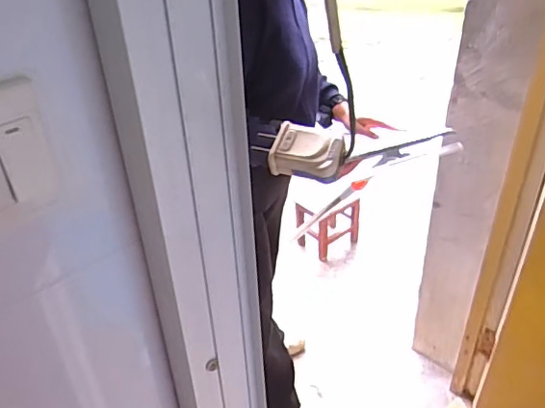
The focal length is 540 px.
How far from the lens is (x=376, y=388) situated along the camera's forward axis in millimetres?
1719

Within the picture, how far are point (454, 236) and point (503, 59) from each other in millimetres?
515

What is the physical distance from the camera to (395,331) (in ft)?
6.003

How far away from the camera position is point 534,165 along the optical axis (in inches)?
44.85

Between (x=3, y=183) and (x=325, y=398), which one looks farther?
(x=325, y=398)

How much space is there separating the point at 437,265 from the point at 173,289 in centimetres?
130.7

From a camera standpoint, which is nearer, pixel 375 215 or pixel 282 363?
pixel 282 363

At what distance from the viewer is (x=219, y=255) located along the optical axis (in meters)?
0.446

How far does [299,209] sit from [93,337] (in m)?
1.199

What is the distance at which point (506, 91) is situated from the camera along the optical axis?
1.200m

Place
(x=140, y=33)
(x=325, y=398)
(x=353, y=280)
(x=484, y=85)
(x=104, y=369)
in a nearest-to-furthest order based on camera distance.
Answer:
1. (x=140, y=33)
2. (x=484, y=85)
3. (x=104, y=369)
4. (x=325, y=398)
5. (x=353, y=280)

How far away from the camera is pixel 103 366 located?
1.372 m

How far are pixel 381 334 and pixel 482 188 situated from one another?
71.0cm

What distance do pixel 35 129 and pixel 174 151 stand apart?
0.088 metres

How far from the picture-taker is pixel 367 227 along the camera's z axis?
7.837ft

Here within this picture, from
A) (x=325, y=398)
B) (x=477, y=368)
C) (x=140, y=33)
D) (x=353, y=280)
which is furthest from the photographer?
(x=353, y=280)

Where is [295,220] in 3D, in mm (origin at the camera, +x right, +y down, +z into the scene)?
(98, 73, 2308)

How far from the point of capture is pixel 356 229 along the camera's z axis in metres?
2.374

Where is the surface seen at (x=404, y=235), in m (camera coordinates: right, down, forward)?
(0.554, 0.131, 2.241)

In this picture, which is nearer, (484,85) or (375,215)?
(484,85)

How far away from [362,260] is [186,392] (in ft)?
6.481

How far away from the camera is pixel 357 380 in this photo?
69.29 inches

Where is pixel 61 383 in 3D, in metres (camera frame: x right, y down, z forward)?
(-0.536, 0.455, 1.356)
